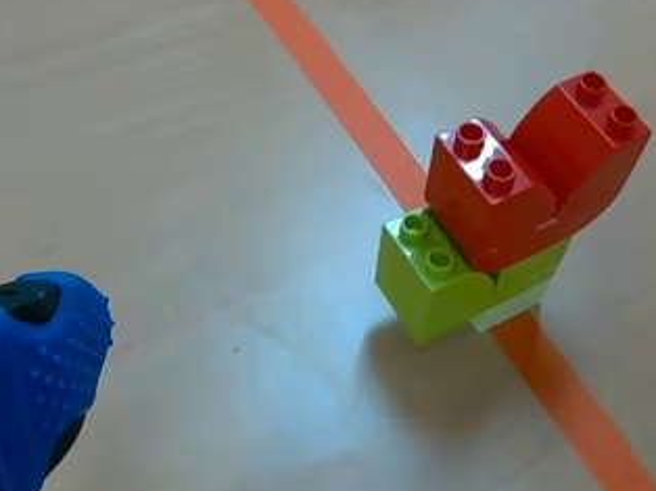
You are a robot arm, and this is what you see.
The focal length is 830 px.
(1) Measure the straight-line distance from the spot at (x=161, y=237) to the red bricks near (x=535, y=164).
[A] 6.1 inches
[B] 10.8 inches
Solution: A
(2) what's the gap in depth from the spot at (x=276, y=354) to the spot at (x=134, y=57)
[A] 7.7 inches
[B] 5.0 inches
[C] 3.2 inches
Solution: C
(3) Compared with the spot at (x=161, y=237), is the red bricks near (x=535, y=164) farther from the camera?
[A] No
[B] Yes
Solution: A
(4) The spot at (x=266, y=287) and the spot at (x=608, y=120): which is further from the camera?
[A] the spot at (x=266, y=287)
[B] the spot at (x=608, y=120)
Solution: A
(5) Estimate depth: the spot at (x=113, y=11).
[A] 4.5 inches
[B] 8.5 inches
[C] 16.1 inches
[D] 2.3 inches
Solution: C
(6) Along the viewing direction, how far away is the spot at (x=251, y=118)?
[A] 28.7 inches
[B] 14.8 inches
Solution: B
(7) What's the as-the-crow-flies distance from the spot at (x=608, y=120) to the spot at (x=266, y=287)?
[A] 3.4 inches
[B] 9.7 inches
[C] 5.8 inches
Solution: C
